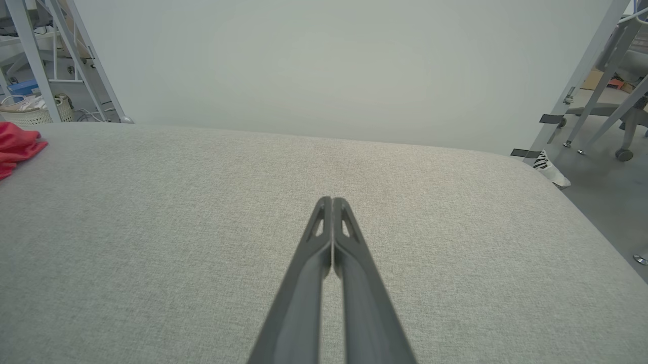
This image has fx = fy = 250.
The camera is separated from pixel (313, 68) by 0.574 m.
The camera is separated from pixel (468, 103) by 0.552 m.
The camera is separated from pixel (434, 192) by 0.340 m.
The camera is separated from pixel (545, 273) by 0.247 m.
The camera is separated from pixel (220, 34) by 0.566 m.
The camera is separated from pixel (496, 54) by 0.480 m.
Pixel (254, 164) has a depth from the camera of 0.370 m.
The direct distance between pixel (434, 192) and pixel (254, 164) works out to 0.261 m.
